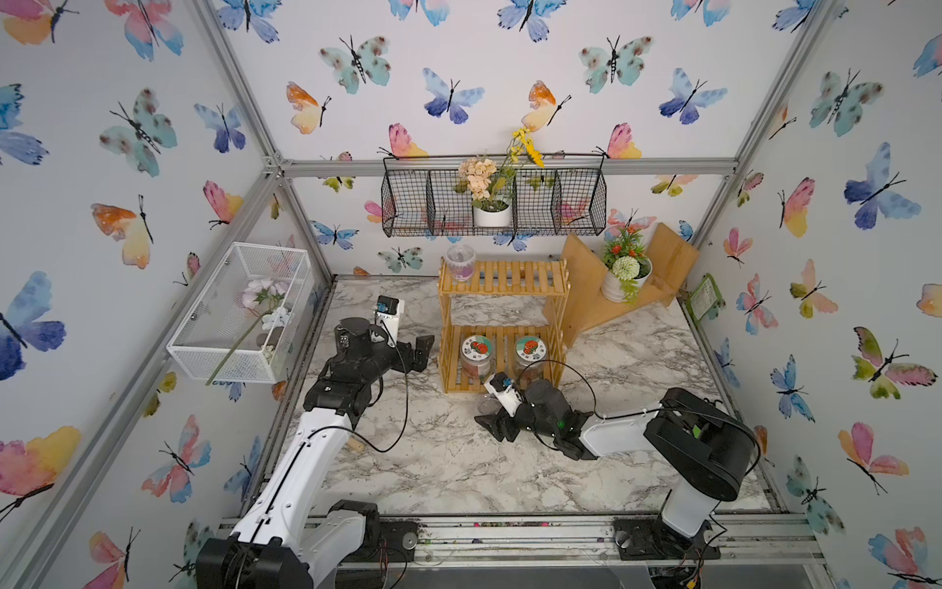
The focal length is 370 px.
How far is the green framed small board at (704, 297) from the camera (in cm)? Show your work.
Opposite edges: (690, 311), (717, 283)
Actual size ≈ 12.0 cm
Size in pixels = sqrt((717 - 690)^2 + (311 - 283)^2) = 39 px
Distance from the camera = focal length * actual size / size in pixels = 370 * 12.0 / 39 = 113.8 cm
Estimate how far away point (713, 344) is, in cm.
111.2
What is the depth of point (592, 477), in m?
0.839
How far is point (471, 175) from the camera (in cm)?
83.0
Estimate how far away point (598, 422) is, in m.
0.648
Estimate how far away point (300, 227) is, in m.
1.083
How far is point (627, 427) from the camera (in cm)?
56.3
